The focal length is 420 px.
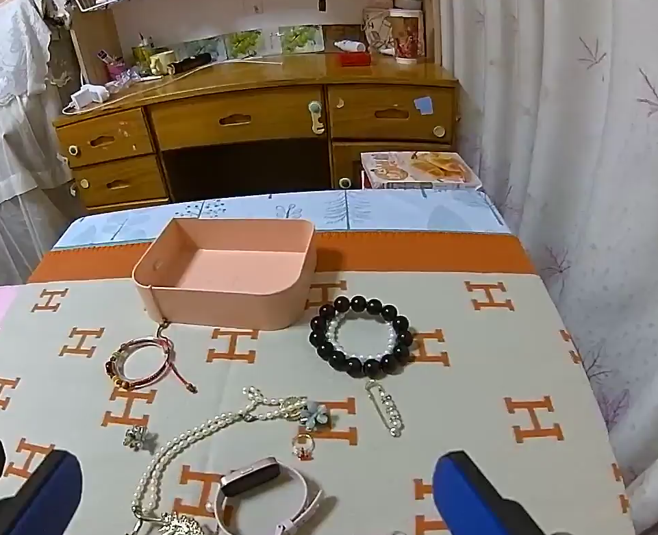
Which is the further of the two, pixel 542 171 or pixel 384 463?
pixel 542 171

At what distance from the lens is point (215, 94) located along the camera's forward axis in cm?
103.9

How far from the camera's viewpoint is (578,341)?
19.34 inches

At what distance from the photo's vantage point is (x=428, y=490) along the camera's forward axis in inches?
10.30

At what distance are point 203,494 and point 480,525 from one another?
0.796ft

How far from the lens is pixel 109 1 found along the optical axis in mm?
1038

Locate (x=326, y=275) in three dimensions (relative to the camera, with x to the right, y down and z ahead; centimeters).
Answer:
(-0.2, 0.9, 45.5)

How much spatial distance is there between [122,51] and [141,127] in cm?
61.1

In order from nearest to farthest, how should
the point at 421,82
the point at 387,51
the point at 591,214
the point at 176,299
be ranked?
the point at 176,299
the point at 591,214
the point at 421,82
the point at 387,51

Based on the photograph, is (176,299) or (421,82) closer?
(176,299)

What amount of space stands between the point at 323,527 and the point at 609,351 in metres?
0.42

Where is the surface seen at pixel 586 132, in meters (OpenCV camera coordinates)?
(0.373, -0.204, 0.498)

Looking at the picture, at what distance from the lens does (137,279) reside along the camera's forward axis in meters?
0.40

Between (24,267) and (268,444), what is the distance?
57.71 inches

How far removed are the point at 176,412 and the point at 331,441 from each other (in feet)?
0.43

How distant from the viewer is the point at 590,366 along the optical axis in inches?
19.01

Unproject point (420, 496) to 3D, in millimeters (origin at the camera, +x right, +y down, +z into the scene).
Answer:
(70, 156, 258)

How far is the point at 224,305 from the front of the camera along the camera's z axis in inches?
14.92

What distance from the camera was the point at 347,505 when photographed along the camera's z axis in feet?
0.84

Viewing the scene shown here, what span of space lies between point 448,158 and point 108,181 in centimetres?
100.4

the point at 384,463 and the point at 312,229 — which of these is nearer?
the point at 384,463

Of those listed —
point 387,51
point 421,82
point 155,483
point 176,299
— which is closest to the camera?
point 155,483

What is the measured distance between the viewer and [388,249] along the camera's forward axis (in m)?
0.49
